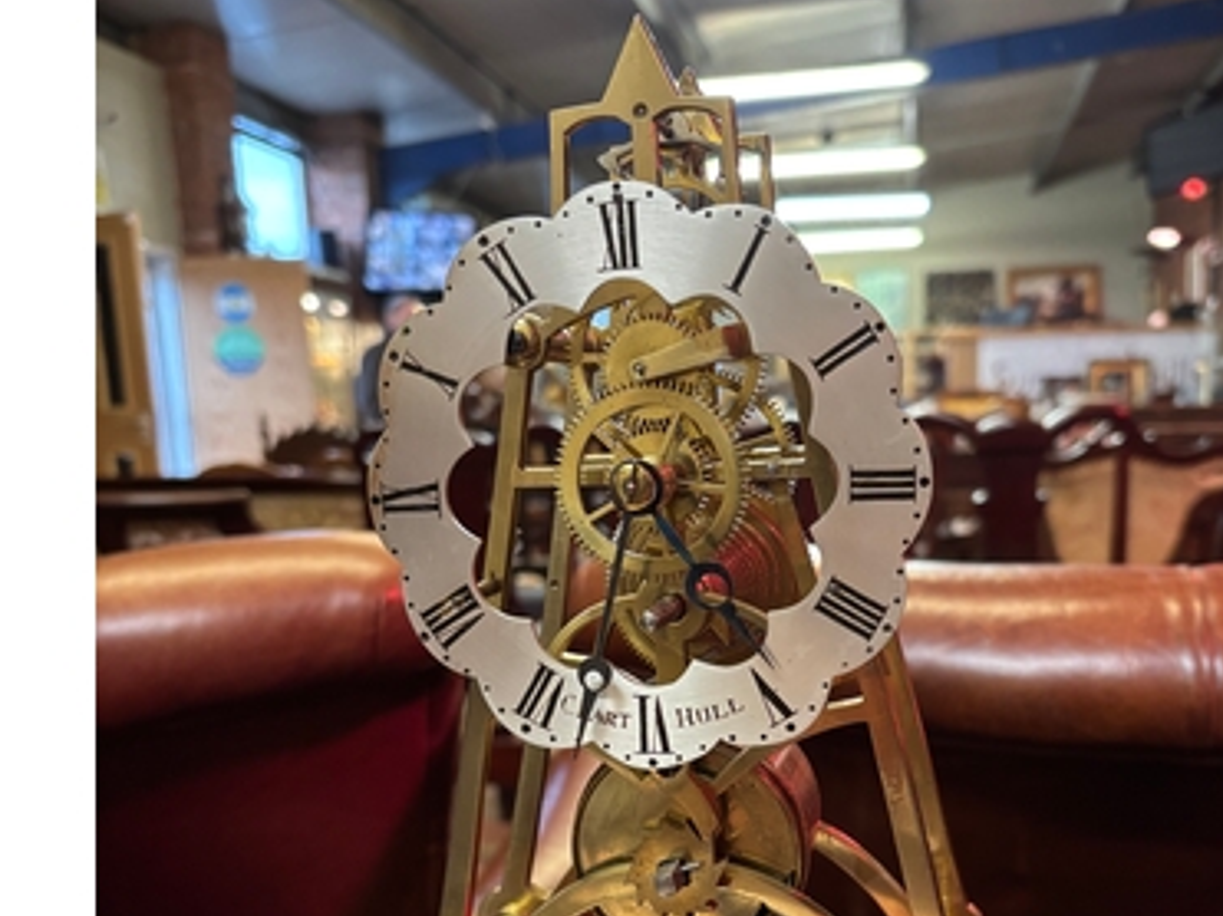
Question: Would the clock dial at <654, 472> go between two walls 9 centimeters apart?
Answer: No.

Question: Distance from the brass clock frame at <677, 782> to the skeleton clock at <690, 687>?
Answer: 2.7 centimeters.

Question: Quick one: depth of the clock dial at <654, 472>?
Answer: 40.3 centimeters.

